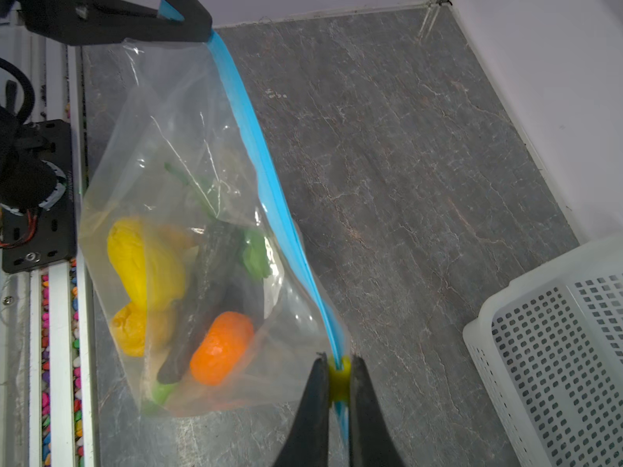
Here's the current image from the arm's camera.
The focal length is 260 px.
Q: How long would a straight line from the spot at pixel 620,365 to the spot at pixel 42,336 be, in millimeters?
A: 745
Q: Guess how far the spot at pixel 27,265 is from the lens. Measure in millimeters.
A: 353
Q: Estimate how far from the lens the white perforated basket located at 589,347 is. Measure in millimeters.
A: 343
Q: how far away is the spot at pixel 69,209 from the camera in this shot
Measure in millimeters.
A: 374
Q: Tell me the distance from the camera to the spot at pixel 409,335. Measure in millimeters.
A: 348
Q: Is the spot at pixel 620,365 less than 800 mm out from the lens?
A: Yes
Q: Guess how far the spot at pixel 42,336 is from the lens. Measure in millimeters.
A: 346
Q: dist the white perforated basket located at 589,347 to the spot at pixel 583,139, in millimeters?
A: 305
